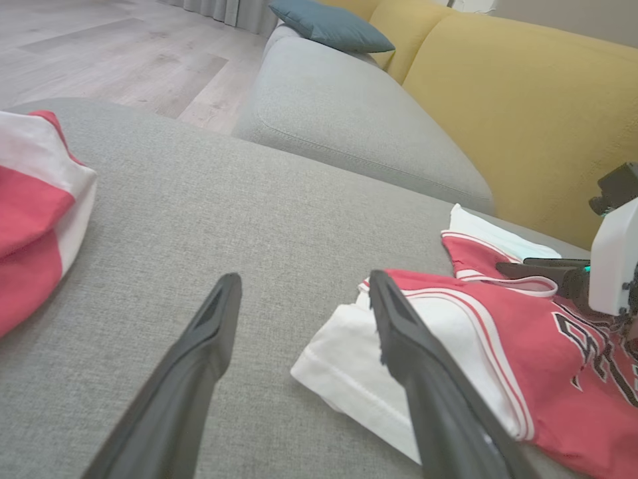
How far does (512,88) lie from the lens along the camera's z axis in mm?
827

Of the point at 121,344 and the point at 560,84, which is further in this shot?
the point at 560,84

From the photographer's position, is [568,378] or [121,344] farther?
[568,378]

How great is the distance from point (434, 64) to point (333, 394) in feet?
4.578

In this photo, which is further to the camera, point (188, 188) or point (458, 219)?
point (458, 219)

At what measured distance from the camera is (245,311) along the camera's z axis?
7.72 inches

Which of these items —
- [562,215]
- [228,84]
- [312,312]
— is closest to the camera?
[312,312]

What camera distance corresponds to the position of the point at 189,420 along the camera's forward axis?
0.062m

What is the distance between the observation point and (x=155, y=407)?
2.30 inches

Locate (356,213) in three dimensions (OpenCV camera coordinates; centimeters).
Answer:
(3.8, -2.6, 33.3)

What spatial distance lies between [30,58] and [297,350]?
169.4 centimetres

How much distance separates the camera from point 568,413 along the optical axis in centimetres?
20.8

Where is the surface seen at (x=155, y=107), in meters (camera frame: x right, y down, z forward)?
(-0.628, -0.509, 1.232)

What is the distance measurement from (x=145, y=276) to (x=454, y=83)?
117.4 cm

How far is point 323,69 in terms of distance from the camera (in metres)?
0.946

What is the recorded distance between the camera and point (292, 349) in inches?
7.43

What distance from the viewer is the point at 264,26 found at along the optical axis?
10.348ft

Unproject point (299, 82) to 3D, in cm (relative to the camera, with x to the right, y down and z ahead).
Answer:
(-4.5, -36.2, 76.0)

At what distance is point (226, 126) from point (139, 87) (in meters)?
0.416

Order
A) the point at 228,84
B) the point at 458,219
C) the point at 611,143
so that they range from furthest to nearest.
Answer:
the point at 228,84 → the point at 611,143 → the point at 458,219

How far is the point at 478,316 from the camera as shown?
0.655ft

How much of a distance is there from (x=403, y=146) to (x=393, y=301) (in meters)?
0.631

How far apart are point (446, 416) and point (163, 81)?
69.00 inches
